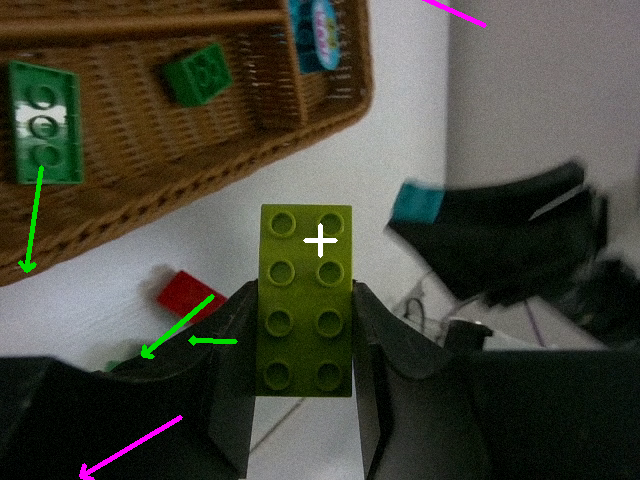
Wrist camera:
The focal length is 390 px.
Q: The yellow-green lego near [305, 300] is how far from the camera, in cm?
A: 13.0 cm.
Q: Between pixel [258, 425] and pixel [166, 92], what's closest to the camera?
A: Pixel [166, 92].
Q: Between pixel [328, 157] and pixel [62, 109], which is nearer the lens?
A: Pixel [62, 109].
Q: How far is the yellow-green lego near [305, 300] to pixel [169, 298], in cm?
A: 21.0 cm.
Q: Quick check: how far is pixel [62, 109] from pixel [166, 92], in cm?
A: 8.2 cm.
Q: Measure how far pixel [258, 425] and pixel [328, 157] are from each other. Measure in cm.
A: 32.2 cm.
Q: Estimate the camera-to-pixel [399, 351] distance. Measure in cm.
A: 8.1 cm.
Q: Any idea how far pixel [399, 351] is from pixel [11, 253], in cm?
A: 19.1 cm.
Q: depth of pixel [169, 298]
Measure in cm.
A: 30.4 cm.
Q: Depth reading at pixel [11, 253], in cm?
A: 18.1 cm.
